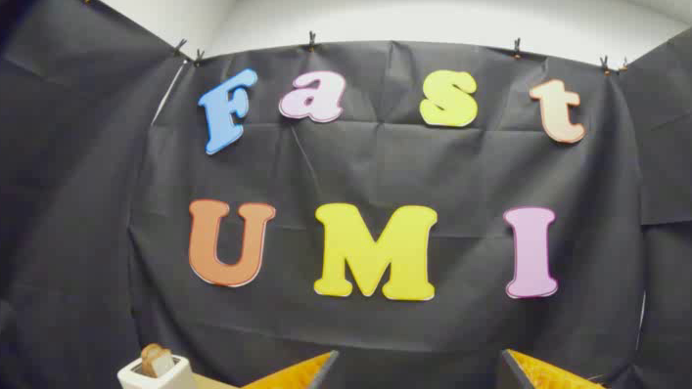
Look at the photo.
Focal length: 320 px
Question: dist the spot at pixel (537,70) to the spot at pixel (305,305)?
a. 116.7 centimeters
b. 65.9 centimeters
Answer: a

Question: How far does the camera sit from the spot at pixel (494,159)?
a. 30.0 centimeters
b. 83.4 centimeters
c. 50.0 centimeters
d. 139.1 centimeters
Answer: b

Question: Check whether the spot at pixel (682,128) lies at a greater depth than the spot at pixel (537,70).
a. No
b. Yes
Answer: a

